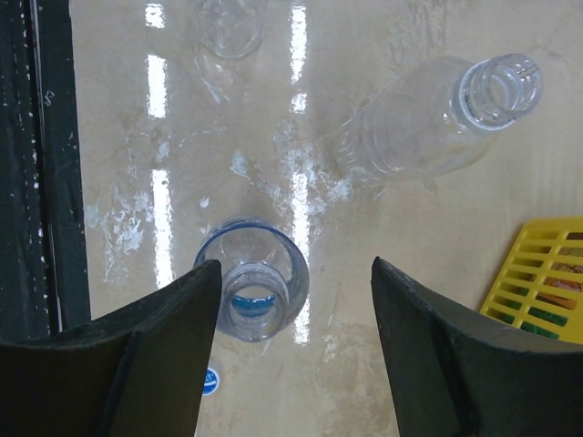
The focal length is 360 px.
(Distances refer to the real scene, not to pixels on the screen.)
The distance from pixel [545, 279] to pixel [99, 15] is 0.452 m.
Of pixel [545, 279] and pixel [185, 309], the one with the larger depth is pixel [545, 279].
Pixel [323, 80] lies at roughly 0.339 m from the camera.
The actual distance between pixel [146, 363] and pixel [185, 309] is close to 0.026 m.
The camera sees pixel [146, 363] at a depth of 0.076 m.
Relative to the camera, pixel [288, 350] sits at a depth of 0.357 m.
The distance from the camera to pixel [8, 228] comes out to 0.310 m.
